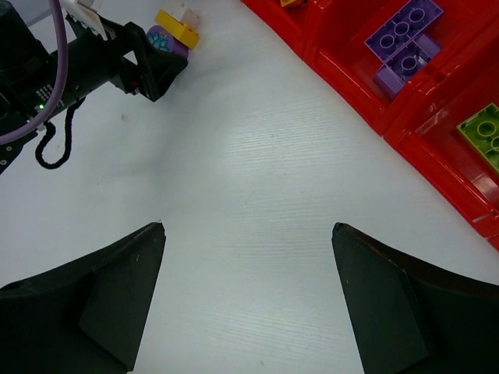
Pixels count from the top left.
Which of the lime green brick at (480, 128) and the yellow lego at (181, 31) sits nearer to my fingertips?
lime green brick
